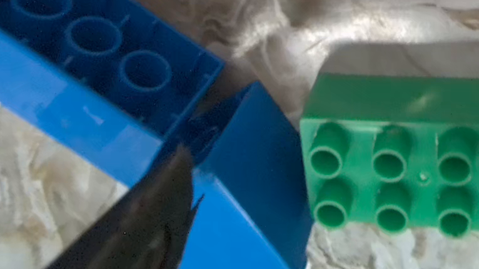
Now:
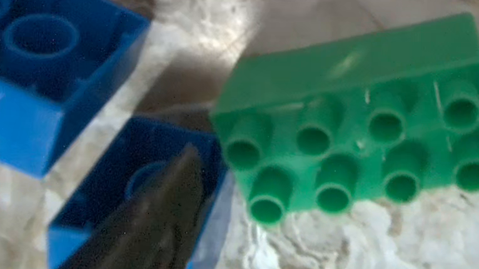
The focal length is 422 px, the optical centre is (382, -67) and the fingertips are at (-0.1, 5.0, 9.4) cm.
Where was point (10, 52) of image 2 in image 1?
[122, 83]
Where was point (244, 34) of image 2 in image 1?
[294, 58]
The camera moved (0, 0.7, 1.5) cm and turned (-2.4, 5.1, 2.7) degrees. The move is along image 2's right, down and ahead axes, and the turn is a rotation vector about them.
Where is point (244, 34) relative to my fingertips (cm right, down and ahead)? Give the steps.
In image 1: (294, 58)
Lens distortion: small
With the camera's turn undone = (294, 58) rotated by (2.4, -5.1, -2.7) degrees = (261, 46)
Disparity in x = 261 - 244 = 17 px
Pixels from centre = 261 - 382 = -121 px
Depth = (focal length * move right - pixels from centre * move ahead) / disparity = (422 * 0 - (-121) * 1.5) / 17 = (0 - (-181.5)) / 17 = 181.5 / 17 = 10.7 cm
Right of the camera ≈ -3.5 cm
Down from the camera ≈ 2.4 cm
From the fingertips = (right, down, depth) - fingertips = (-3.5, 2.4, 10.7) - (-0.1, 5.0, 9.4) = (-3.4, -2.6, 1.3) cm
Between the fingers? no
